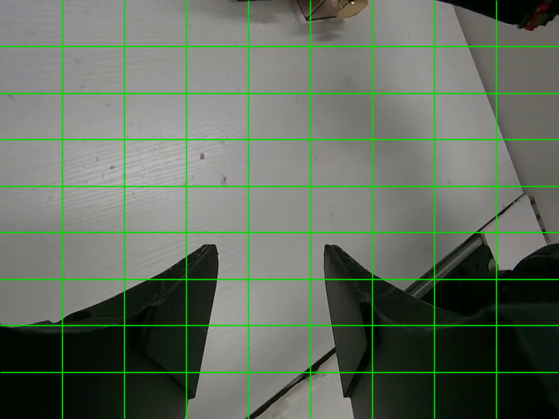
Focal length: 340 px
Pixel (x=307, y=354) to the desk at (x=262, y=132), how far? 21.0 centimeters
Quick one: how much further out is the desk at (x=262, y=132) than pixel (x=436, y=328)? 28.2 centimeters
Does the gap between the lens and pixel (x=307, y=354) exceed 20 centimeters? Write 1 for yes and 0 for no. 1
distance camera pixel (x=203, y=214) 27.8 centimeters
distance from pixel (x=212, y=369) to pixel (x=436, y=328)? 25.0 centimeters
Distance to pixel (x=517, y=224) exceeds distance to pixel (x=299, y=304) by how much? 25.8 centimeters
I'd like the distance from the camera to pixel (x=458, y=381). 4.2 centimeters
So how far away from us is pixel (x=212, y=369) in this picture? 25.8 centimeters
